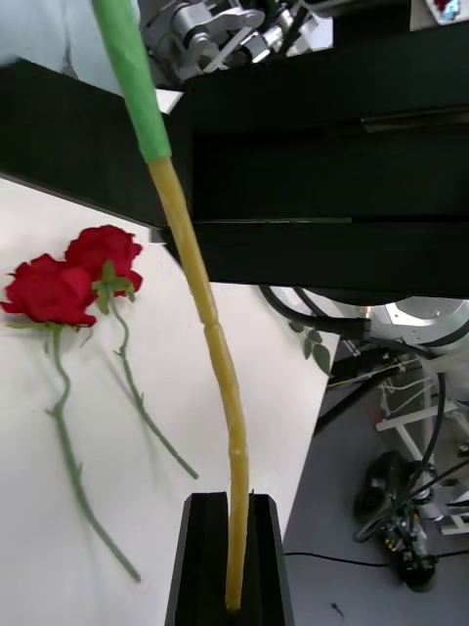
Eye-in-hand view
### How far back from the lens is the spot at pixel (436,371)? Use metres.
0.343

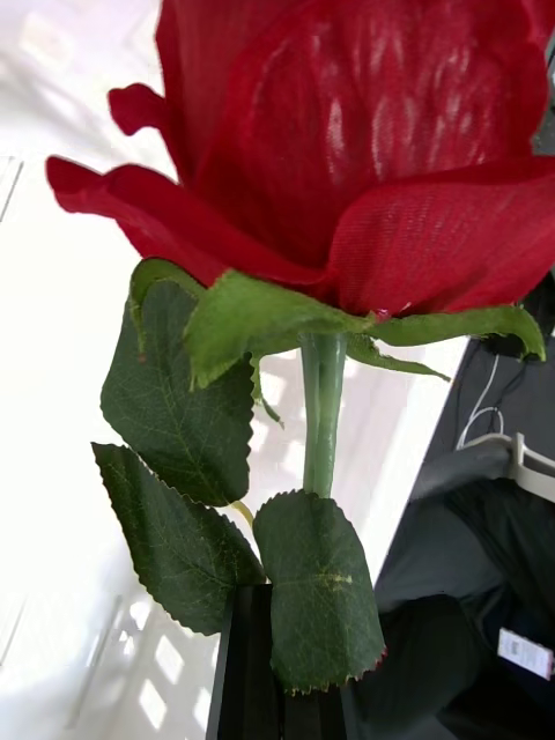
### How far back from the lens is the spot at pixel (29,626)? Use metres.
0.206

